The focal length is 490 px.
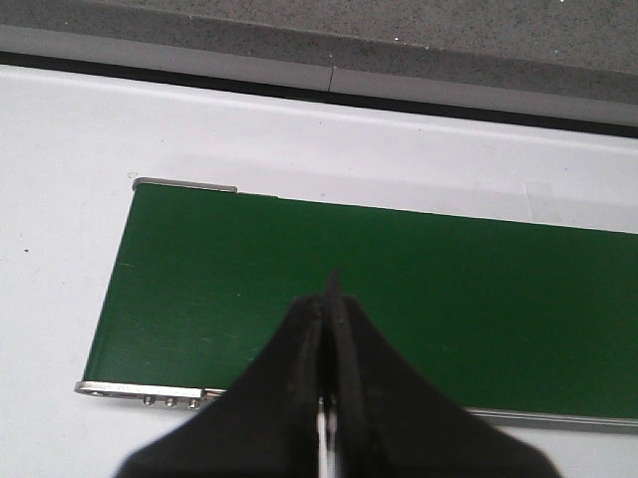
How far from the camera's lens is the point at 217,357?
1.074ft

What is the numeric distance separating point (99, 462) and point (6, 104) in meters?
0.35

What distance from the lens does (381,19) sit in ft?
1.52

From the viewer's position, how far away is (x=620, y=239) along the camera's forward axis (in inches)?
16.13

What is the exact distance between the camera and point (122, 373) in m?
0.32

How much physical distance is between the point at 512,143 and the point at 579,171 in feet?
0.25

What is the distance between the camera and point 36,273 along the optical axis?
0.41 m

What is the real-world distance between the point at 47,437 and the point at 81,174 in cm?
22.3

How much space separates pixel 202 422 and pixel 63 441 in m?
0.36

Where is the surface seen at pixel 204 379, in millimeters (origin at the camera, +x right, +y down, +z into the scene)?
(-75, 106, 319)

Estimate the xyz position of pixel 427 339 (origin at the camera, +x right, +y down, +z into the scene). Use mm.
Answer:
(76, 87, 350)

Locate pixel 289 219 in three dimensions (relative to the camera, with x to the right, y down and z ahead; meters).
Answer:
(-0.024, 0.002, 0.383)

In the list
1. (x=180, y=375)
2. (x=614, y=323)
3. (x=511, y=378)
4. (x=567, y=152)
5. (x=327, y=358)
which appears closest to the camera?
(x=327, y=358)

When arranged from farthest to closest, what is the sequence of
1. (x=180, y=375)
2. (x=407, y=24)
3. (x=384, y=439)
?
(x=407, y=24)
(x=180, y=375)
(x=384, y=439)

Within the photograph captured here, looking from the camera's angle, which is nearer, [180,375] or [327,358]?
[327,358]

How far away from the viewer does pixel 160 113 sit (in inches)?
19.64

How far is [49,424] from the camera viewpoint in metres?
0.35

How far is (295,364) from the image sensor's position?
0.08 meters

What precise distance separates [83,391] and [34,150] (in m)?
0.26

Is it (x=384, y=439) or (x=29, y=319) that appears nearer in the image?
(x=384, y=439)

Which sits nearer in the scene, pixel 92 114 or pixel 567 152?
pixel 92 114

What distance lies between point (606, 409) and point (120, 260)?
35.6 cm

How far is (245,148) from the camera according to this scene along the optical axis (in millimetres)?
492
